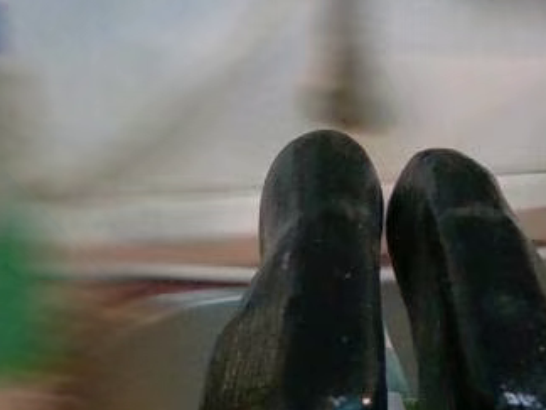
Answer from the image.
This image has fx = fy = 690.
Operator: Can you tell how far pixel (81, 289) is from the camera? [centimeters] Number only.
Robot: 48.0
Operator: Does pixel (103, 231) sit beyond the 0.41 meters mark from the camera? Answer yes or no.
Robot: Yes.
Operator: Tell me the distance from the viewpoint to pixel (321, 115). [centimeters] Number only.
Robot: 54.7
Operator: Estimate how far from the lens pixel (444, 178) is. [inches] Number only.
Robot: 3.5
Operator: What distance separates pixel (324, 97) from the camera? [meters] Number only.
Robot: 0.544
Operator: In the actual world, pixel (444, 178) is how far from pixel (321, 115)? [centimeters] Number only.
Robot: 46.4
